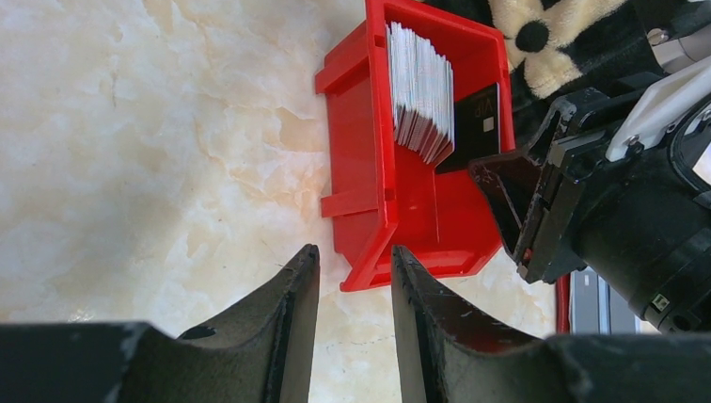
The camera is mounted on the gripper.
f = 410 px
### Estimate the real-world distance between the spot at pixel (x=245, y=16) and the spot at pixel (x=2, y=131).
roughly 155 millimeters

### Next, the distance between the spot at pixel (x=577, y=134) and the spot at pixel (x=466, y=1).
roughly 203 millimeters

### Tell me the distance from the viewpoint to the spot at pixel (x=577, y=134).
roughly 162 millimeters

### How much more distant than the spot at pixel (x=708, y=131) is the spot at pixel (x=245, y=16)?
roughly 103 millimeters

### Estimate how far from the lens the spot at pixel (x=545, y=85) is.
roughly 339 millimeters

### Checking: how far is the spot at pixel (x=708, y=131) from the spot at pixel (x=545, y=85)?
roughly 183 millimeters

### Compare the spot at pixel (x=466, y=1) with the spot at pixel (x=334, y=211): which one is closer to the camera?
the spot at pixel (x=334, y=211)

